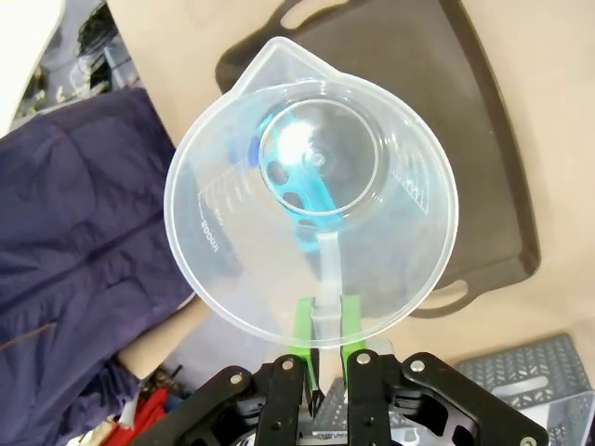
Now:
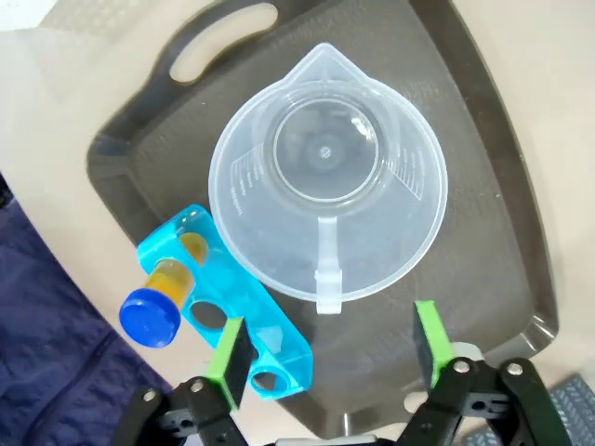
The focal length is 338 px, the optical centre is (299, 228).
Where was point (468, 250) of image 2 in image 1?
[466, 170]
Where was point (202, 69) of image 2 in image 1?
[301, 22]
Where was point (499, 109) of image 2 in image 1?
[487, 67]
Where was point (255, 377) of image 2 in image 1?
hidden
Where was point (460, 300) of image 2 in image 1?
[459, 211]
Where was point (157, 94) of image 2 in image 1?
[271, 33]
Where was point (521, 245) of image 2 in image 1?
[510, 177]
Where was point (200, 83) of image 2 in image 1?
[298, 30]
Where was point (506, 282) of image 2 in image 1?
[498, 206]
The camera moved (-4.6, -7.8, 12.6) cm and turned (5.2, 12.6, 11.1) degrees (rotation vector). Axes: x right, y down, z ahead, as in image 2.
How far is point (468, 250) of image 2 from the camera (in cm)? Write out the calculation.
Same point in image 1: (466, 170)
Lens distortion: too large to triangulate
Estimated depth ≈ 26.0 cm
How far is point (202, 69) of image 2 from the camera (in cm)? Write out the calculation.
Same point in image 1: (301, 22)
Lens distortion: too large to triangulate
Estimated depth ≈ 21.5 cm
